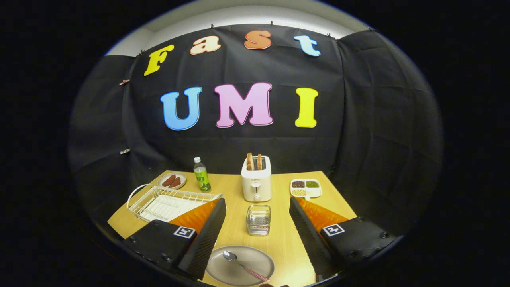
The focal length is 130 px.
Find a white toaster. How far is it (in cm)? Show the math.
Location: (255, 177)
Endpoints: (242, 179), (270, 178)
Size in pixels = sqrt((270 - 242)^2 + (179 - 178)^2) = 28 px
Real size ≈ 11.3 cm
Distance from the camera = focal length * real size / size in pixels = 130 * 11.3 / 28 = 52.5 cm
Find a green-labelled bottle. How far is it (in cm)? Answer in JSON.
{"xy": [199, 168], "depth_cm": 57.3}
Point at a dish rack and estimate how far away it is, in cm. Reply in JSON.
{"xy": [165, 202], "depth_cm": 46.8}
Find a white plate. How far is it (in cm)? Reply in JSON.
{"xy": [179, 174], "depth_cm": 75.3}
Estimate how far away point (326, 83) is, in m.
0.697
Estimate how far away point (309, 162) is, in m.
0.893
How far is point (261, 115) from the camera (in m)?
0.766
